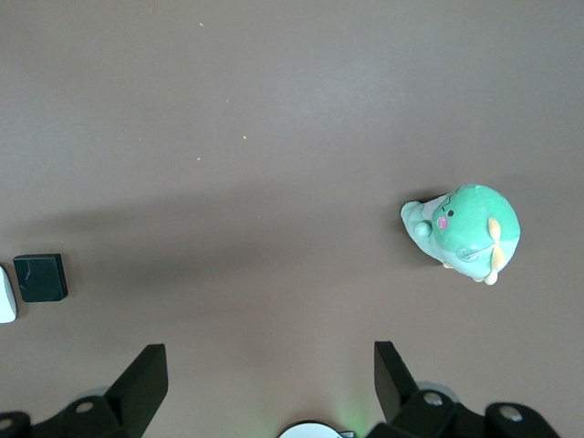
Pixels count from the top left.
The scene depth at the phone seen at (x=41, y=278) is 60.4 centimeters.
The spot at (x=492, y=208) lies at roughly 42.9 centimeters from the camera.
In the real scene, the phone seen at (x=41, y=278) and the spot at (x=58, y=317) are separated by 8.5 centimeters, point to point.
Straight-line distance, the spot at (x=50, y=402) to the spot at (x=492, y=208): 84.6 centimeters.
The direct distance between the spot at (x=152, y=287) and the spot at (x=20, y=234) works out to 24.1 centimeters.
Between the spot at (x=232, y=204) and the spot at (x=540, y=358), the distance is 65.5 centimeters.
The distance from the camera to the spot at (x=20, y=234) comes out to 60.2 centimeters.
